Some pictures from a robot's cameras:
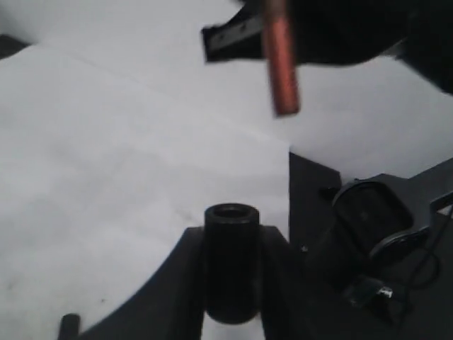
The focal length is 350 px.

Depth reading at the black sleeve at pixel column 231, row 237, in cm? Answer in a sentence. The black sleeve at pixel column 231, row 237 has a depth from the camera of 10.0 cm.
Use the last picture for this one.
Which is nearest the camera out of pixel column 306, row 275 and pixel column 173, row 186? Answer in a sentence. Of pixel column 306, row 275 and pixel column 173, row 186, the camera is closer to pixel column 306, row 275.
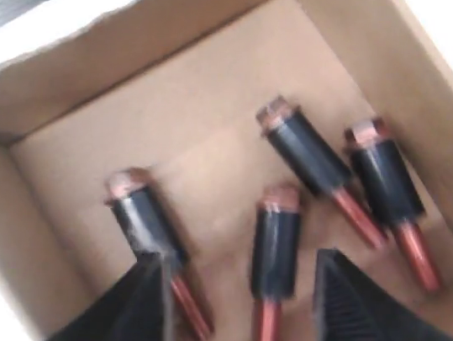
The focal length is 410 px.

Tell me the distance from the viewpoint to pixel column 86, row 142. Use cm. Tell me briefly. Pixel column 86, row 142 sits 18.7 cm from the camera.
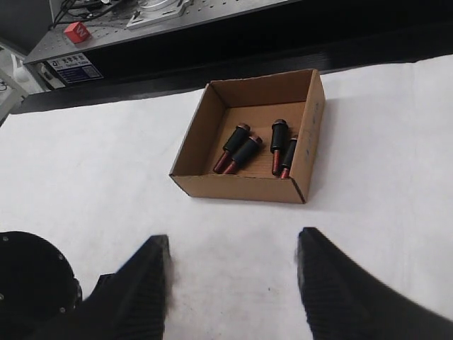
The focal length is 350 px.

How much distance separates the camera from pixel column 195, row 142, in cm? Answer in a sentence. The camera is separated from pixel column 195, row 142 by 42.6 cm.
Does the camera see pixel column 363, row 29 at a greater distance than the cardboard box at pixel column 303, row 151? Yes.
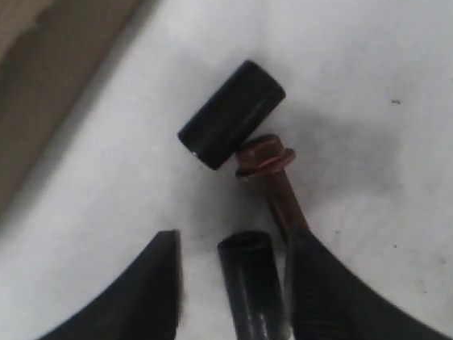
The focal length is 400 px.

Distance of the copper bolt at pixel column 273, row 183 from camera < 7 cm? No.
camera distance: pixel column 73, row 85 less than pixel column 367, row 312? No.
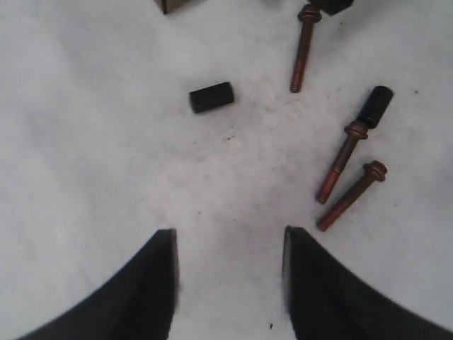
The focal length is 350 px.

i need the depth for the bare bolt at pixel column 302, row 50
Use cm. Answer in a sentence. The camera is separated from the bare bolt at pixel column 302, row 50 by 29.6 cm.
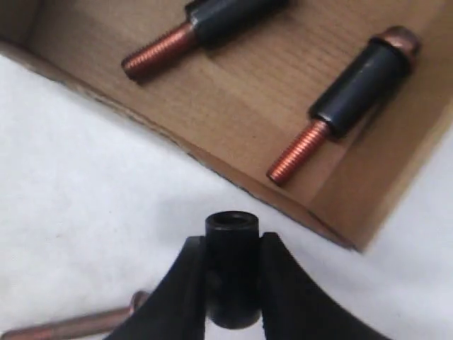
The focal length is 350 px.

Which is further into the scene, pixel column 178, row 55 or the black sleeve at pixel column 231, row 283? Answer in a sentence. Of pixel column 178, row 55 and the black sleeve at pixel column 231, row 283, the more distant from the viewpoint is pixel column 178, row 55.
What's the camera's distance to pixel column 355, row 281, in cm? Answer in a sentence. The image puts pixel column 355, row 281 at a depth of 14.9 cm.
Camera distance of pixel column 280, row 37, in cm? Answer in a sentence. The distance between the lens and pixel column 280, row 37 is 13.6 cm.
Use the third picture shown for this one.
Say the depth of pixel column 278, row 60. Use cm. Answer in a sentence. The image puts pixel column 278, row 60 at a depth of 52.2 cm.
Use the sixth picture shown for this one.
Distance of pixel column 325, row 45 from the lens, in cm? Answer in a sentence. From the lens, pixel column 325, row 45 is about 13.7 cm away.
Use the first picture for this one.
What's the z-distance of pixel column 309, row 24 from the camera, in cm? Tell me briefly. Pixel column 309, row 24 is at a depth of 17.9 cm.
